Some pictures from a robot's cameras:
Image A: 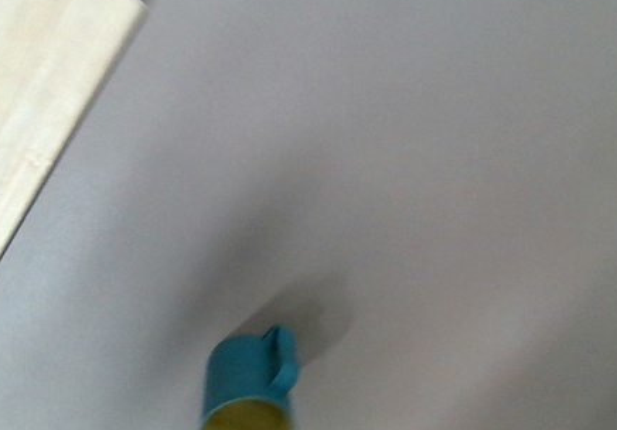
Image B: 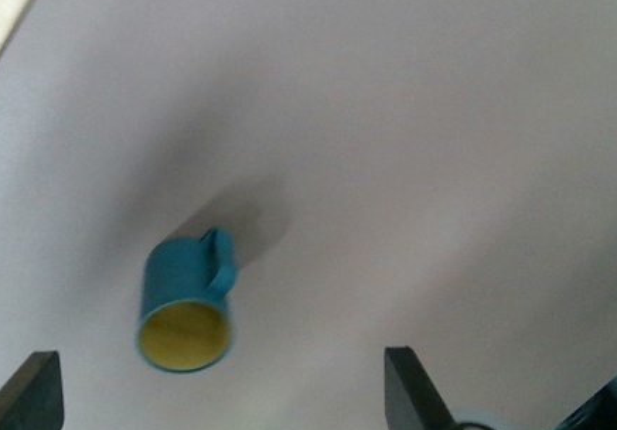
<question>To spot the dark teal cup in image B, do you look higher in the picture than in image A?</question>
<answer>yes</answer>
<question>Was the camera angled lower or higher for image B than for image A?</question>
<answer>lower</answer>
